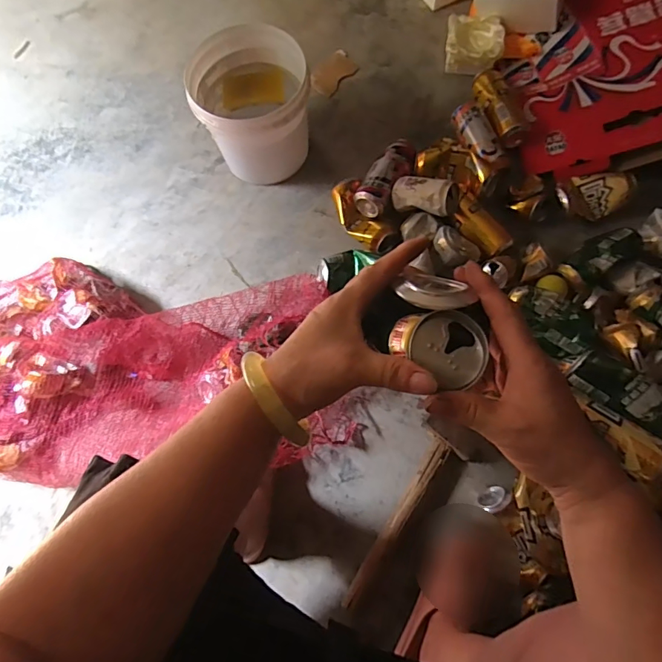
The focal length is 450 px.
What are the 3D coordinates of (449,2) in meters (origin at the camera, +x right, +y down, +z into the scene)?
(0.295, -0.821, 1.128)

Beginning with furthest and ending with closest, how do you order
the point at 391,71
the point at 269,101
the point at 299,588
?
the point at 391,71 > the point at 269,101 > the point at 299,588

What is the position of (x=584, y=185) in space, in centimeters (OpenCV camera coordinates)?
(51.4, -29.5, 91.5)

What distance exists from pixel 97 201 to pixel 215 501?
0.923 m

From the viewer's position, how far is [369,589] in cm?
71.2

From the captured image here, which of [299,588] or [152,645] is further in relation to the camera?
[299,588]

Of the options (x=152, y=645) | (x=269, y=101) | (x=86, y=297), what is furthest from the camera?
(x=269, y=101)

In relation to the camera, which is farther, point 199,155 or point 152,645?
point 199,155

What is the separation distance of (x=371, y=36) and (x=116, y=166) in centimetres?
69.6

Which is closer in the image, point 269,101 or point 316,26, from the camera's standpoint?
point 269,101

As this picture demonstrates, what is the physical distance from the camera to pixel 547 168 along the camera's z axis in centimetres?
94.8

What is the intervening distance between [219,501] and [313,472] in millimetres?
521

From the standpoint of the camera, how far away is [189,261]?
37.51 inches

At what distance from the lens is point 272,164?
91.9 cm

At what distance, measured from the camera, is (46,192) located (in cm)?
102.1

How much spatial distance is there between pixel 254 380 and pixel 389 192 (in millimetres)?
681

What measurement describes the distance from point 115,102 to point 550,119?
1012 mm

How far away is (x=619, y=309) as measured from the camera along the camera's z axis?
0.838 metres

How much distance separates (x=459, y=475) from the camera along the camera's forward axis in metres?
0.773

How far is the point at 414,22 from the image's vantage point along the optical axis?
1.132 meters

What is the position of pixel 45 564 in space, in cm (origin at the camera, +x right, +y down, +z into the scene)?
(-16.1, 13.2, 25.5)

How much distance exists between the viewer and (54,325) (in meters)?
0.852

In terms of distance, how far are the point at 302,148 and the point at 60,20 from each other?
855 mm
